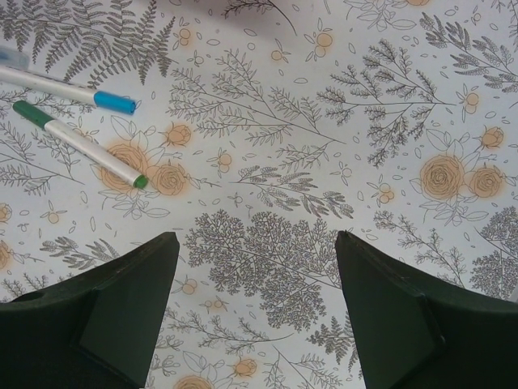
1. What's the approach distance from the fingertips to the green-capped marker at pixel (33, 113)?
13.7 cm
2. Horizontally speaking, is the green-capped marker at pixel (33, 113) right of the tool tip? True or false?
false
